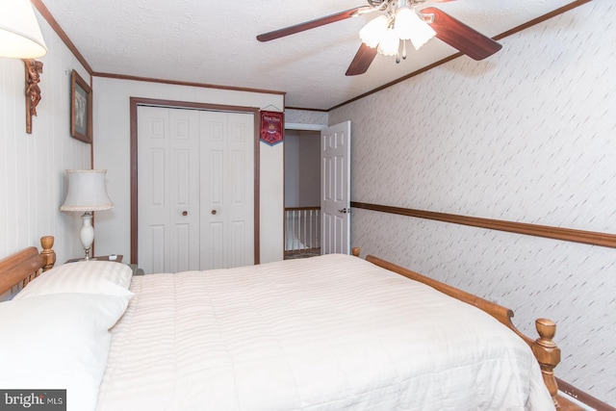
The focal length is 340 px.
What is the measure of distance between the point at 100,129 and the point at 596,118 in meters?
4.01

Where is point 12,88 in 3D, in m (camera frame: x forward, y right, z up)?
(1.66, -1.46, 0.58)

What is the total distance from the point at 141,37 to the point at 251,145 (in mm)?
1696

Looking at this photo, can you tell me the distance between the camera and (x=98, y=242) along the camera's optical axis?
343 centimetres

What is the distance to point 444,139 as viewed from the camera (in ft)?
9.64

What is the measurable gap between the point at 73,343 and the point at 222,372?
1.44 ft

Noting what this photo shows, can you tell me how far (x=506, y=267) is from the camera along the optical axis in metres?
2.40

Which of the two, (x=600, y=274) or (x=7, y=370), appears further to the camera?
(x=600, y=274)

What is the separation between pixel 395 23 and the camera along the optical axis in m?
1.57

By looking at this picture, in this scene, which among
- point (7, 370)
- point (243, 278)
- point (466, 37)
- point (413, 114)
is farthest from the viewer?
point (413, 114)

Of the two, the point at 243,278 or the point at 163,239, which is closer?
the point at 243,278

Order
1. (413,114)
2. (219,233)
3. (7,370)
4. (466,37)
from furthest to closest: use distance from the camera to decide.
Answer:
(219,233)
(413,114)
(466,37)
(7,370)

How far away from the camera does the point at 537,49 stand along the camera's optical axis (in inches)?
86.2

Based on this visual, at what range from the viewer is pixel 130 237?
3.52 meters

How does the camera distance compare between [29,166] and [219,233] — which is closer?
[29,166]

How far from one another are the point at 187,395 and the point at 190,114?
3298mm

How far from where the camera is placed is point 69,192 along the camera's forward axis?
232 centimetres

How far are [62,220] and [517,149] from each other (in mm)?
3264

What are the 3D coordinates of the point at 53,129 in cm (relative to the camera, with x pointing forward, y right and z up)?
(225, -170, 51)

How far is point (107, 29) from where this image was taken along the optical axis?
7.75ft

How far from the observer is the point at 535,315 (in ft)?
7.32

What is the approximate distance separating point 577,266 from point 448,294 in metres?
0.85

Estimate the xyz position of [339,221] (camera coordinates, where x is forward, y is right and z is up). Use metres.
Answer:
(4.40, 0.41, -0.21)
